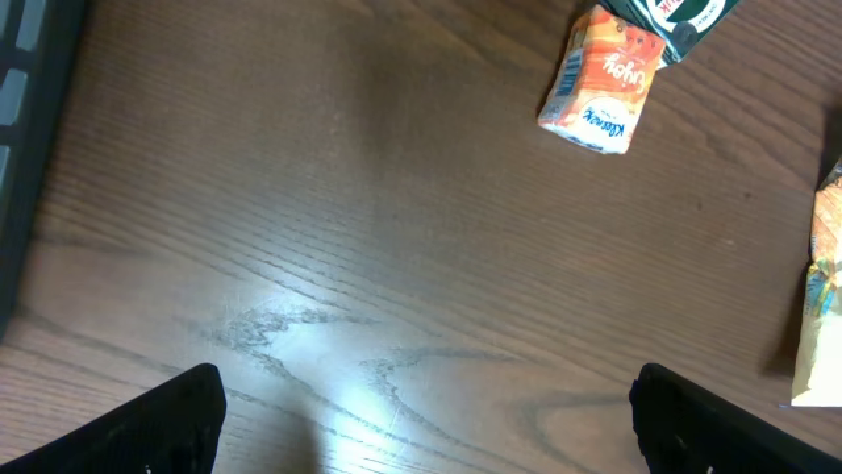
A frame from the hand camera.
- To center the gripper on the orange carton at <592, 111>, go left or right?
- Going by the photo, right.
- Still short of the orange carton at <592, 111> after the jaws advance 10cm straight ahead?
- yes
